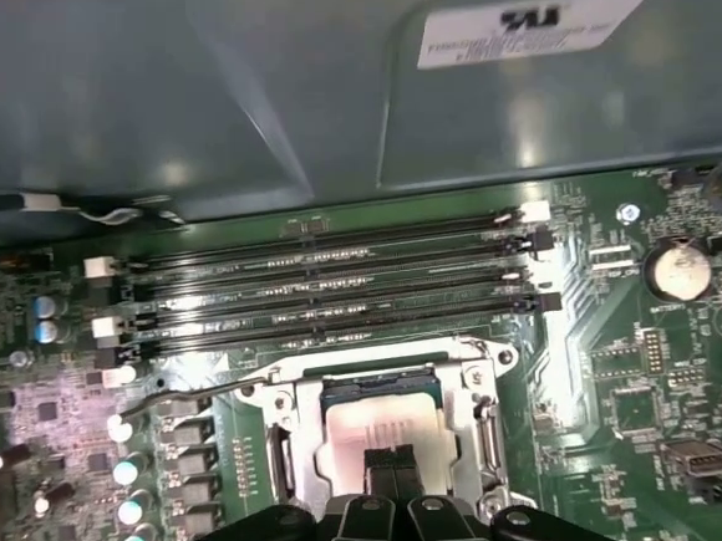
Estimate depth: the cpu cover at (293, 412). Tell me briefly. The estimated depth of the cpu cover at (293, 412) from the camera is 0.175 m.
Estimate depth: the spot at (661, 316). Tell me briefly. The estimated depth of the spot at (661, 316) from the camera is 0.179 m.
Estimate depth: the spot at (326, 365). Tell me briefly. The estimated depth of the spot at (326, 365) from the camera is 0.177 m.
Estimate depth: the spot at (182, 85). Tell me briefly. The estimated depth of the spot at (182, 85) from the camera is 0.080 m.
